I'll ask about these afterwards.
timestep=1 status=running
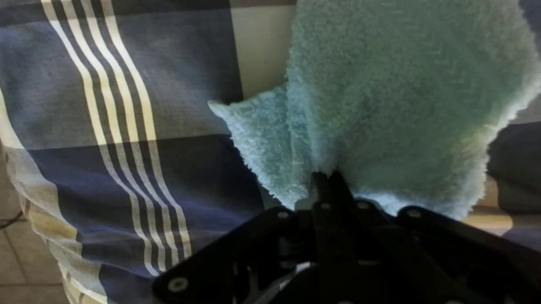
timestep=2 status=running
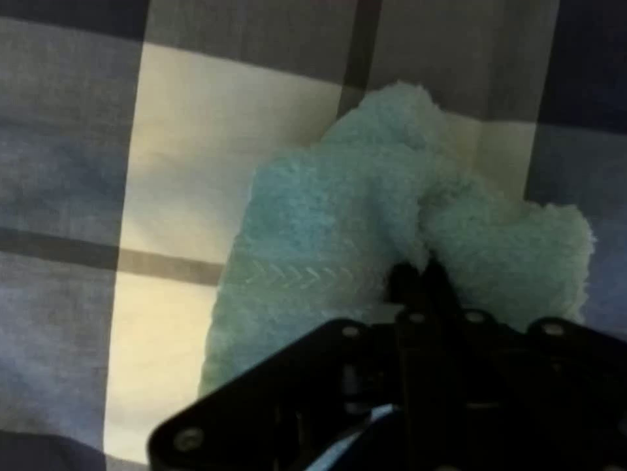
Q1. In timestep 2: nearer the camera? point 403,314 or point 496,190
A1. point 403,314

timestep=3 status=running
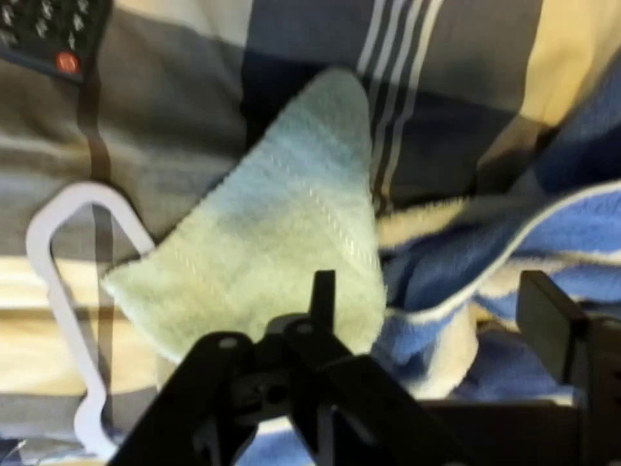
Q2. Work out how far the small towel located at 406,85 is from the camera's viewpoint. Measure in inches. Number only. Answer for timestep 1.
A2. 5.8

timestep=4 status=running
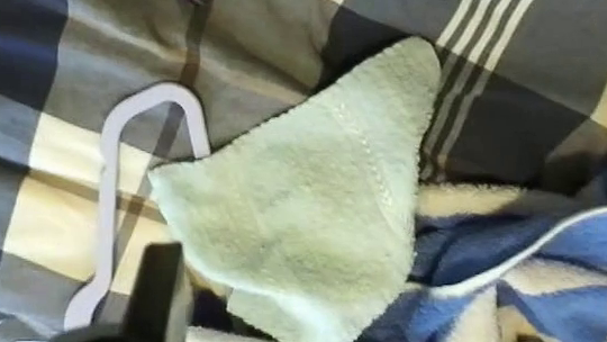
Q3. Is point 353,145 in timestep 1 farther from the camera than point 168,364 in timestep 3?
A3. no

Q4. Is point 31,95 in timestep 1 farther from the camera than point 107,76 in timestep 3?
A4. no

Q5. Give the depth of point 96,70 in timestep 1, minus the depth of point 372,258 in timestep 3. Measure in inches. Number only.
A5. -4.2

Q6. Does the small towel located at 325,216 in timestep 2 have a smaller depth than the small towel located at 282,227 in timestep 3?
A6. yes

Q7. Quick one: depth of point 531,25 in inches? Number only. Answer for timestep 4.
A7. 18.4

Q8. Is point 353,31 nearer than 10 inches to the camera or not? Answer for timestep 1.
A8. yes

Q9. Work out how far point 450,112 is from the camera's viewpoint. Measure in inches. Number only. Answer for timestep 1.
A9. 5.7

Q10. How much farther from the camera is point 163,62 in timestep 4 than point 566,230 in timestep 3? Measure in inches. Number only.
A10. 9.1

